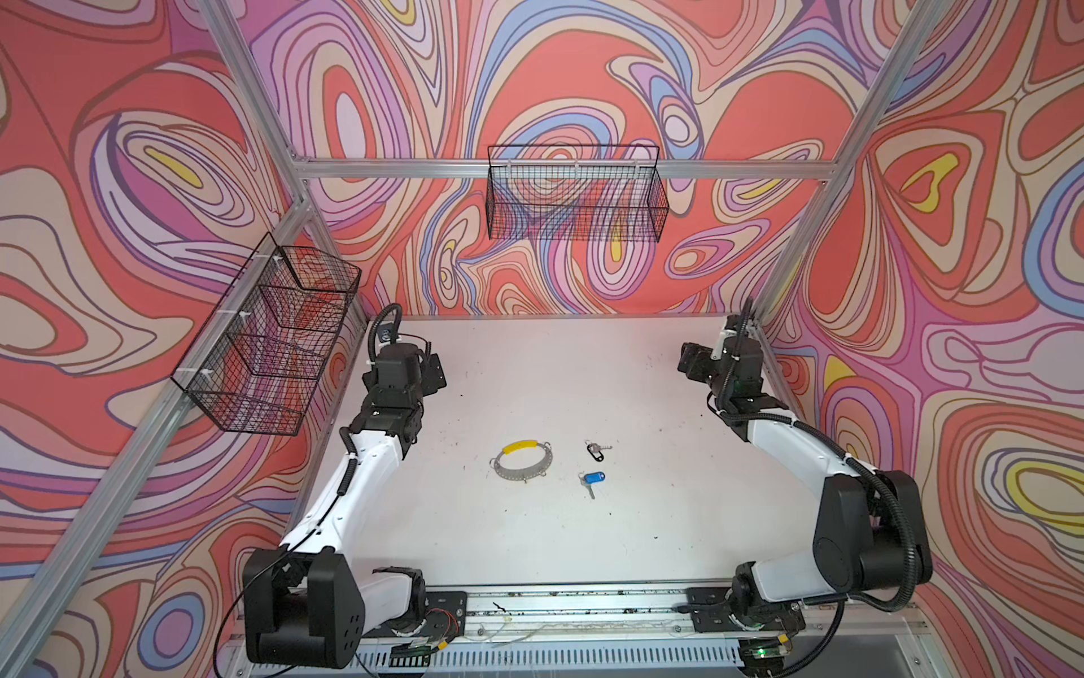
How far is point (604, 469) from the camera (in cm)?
93.1
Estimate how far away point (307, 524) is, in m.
0.437
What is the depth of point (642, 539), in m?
0.837
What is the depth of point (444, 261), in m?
1.136
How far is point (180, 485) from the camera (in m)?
0.638
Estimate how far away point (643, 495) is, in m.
0.895
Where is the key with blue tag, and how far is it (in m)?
(598, 477), 0.918 m
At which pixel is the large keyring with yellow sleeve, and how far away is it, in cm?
(525, 474), 91.7 cm
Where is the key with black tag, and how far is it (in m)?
(594, 448), 0.962 m
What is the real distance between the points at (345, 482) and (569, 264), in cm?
84.6
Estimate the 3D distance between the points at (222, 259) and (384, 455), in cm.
51.0
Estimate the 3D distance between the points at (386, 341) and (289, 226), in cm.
41.5
